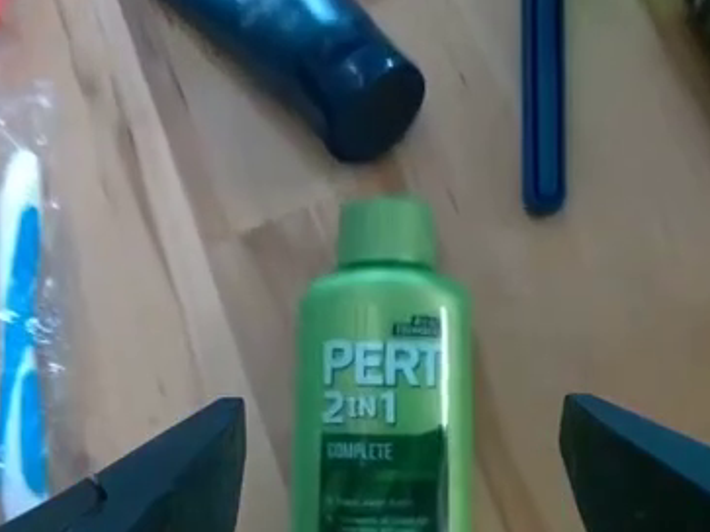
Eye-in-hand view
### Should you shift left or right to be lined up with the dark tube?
left

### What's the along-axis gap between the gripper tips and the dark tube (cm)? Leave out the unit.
6.9

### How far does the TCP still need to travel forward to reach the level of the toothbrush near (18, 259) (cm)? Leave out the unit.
5.6

